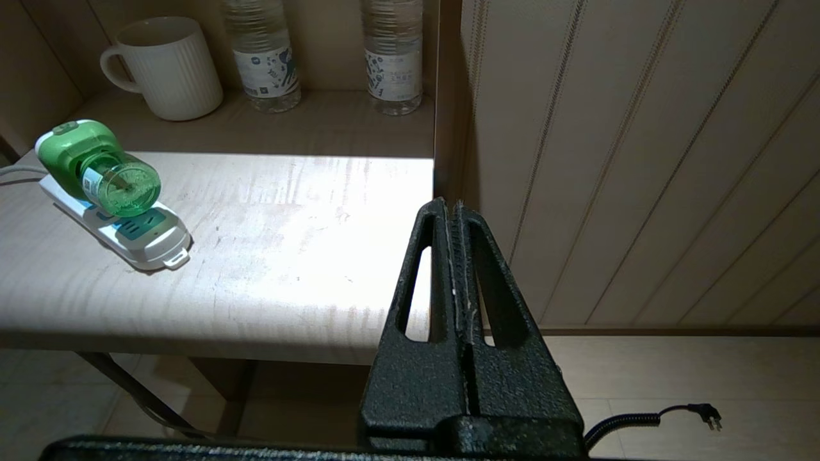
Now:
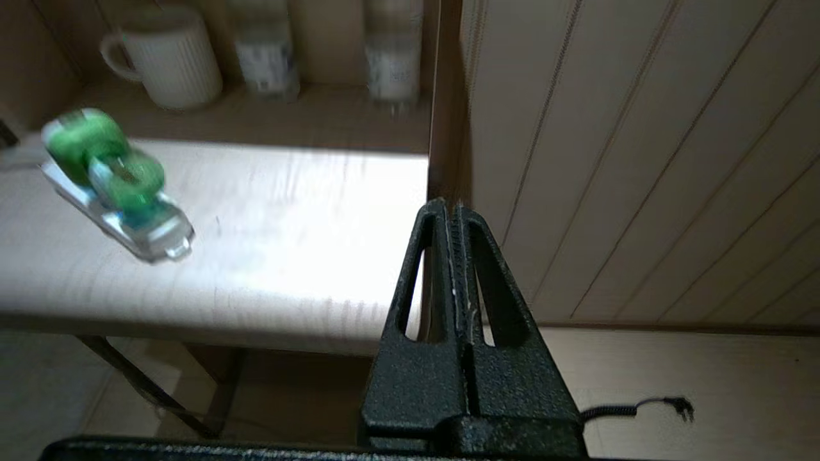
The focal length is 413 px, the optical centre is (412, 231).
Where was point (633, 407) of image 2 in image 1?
[656, 415]
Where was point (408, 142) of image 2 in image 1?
[412, 146]
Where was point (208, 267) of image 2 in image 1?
[207, 277]
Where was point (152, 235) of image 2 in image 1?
[149, 245]
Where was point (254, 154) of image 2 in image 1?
[254, 161]
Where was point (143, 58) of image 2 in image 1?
[142, 69]
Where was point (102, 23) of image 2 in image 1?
[102, 37]
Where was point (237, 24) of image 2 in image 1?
[235, 31]
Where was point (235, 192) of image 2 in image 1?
[235, 199]
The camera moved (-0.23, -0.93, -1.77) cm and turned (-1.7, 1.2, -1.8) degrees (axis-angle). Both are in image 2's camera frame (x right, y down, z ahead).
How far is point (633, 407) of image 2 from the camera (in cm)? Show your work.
In image 1: (656, 415)
Lens distortion: small
Corrected for the turn = (656, 415) rotated by (1.7, -1.2, 1.8) degrees = (636, 406)
Shift in x = 636 - 633 = 3 px, too small to triangulate
Depth by eye ≈ 112.6 cm
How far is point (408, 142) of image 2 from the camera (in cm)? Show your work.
In image 1: (412, 146)
Lens distortion: small
Corrected for the turn = (412, 146) rotated by (1.7, -1.2, 1.8) degrees = (406, 133)
Shift in y = 133 - 142 = -9 px, too small to triangulate
Depth by eye ≈ 49.2 cm
